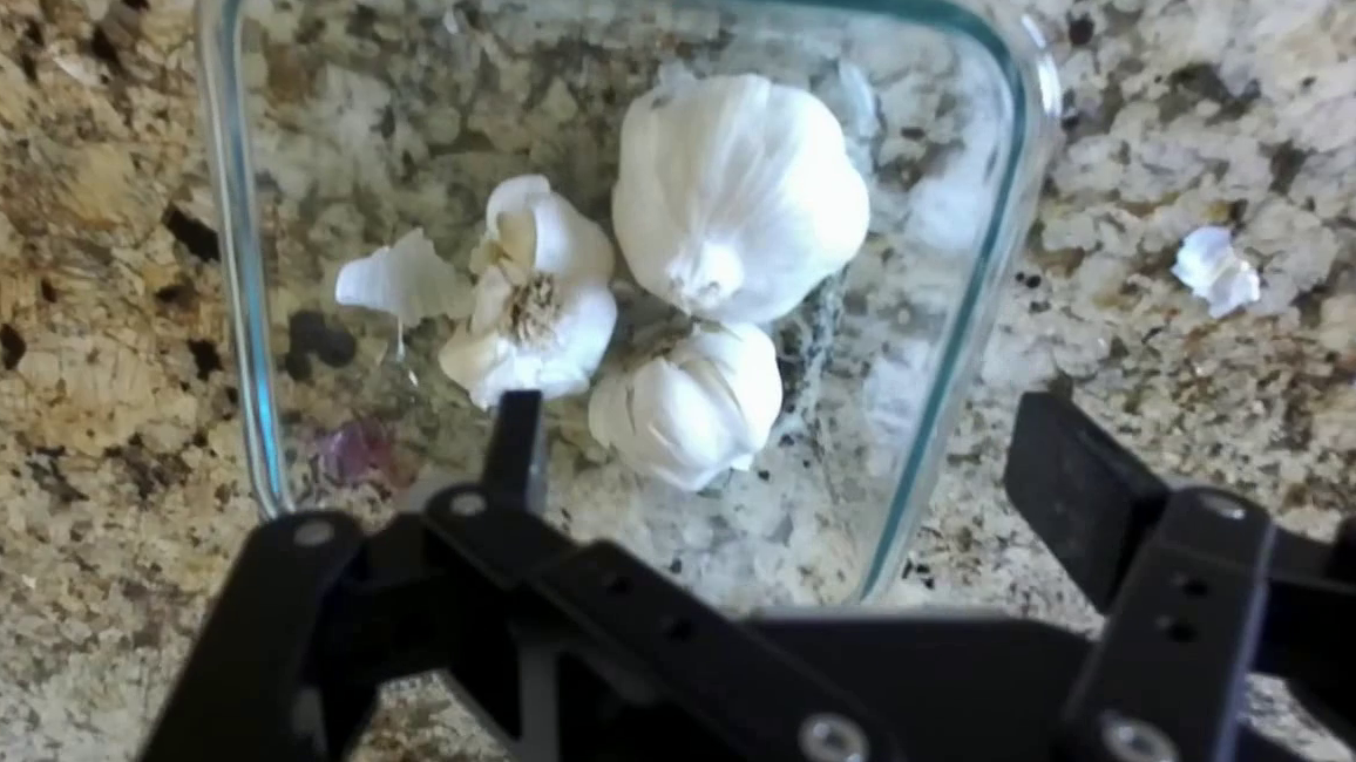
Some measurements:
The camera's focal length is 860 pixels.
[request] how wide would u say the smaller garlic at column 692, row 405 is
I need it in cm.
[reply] 5.0 cm
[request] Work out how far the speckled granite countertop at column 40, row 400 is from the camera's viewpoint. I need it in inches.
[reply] 11.7 in
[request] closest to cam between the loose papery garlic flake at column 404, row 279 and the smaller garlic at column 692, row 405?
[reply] the smaller garlic
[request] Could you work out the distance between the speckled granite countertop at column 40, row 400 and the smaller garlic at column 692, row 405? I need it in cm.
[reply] 23.2 cm
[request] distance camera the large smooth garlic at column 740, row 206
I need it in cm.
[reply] 19.0 cm
